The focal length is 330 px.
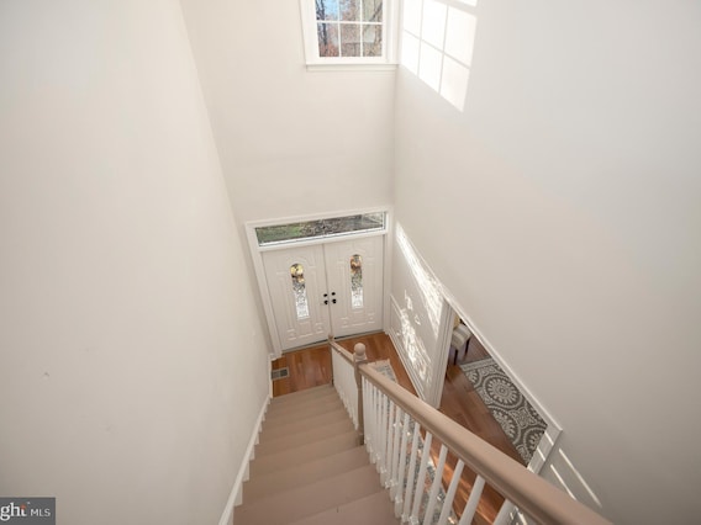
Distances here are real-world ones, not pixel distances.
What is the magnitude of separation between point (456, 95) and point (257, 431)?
11.2 ft

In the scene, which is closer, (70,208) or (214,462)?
(70,208)

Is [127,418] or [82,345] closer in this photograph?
[82,345]

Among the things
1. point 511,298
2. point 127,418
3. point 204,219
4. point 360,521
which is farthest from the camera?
point 204,219

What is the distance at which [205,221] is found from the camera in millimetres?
2660

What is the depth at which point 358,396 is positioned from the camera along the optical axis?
7.07 ft

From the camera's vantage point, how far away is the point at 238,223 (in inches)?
150

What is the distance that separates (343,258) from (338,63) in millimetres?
2341

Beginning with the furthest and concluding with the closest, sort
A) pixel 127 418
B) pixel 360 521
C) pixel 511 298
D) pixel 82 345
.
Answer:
pixel 511 298 > pixel 360 521 > pixel 127 418 > pixel 82 345

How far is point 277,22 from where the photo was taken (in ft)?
9.43

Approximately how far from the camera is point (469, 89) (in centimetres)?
205

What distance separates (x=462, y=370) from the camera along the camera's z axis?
4.46 metres

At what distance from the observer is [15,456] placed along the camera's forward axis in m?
0.83

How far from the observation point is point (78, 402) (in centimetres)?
104

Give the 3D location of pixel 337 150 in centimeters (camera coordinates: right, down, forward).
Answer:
(-13, -121, 354)

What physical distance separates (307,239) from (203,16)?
2.40 metres

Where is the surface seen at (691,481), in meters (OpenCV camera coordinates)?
(1.30, 0.83, 1.18)

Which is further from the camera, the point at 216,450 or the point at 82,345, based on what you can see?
the point at 216,450

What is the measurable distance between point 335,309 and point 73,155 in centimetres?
404

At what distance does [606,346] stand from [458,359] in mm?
3405

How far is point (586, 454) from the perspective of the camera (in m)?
1.64

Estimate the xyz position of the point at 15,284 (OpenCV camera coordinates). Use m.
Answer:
(-0.86, 0.06, 0.88)

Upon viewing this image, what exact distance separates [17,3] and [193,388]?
69.9 inches
